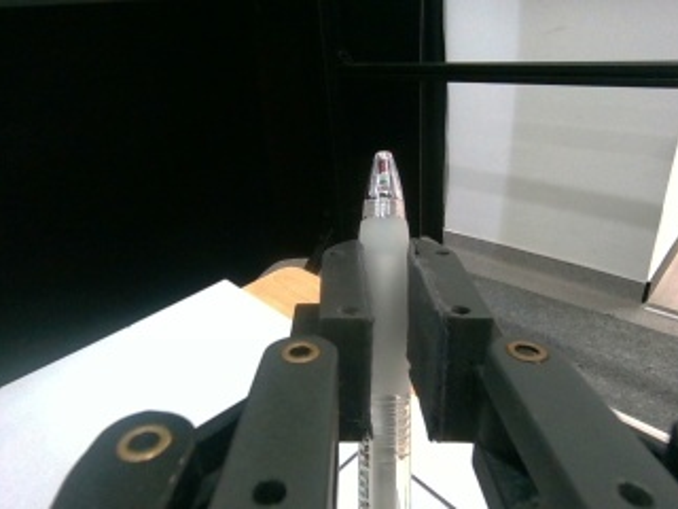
Not the pixel distance, the real one: how far is the spot at 607,198 from the spot at 503,306?
=> approx. 1.5 feet
Not the pixel distance, the real one: how far is the spot at 607,194 from the spot at 659,221?
=> approx. 0.5 feet
Not the pixel distance, the real one: how far is the spot at 395,253 from the spot at 609,230?
=> approx. 5.3 feet
distance camera the spot at 503,306
=> approx. 5.0 feet
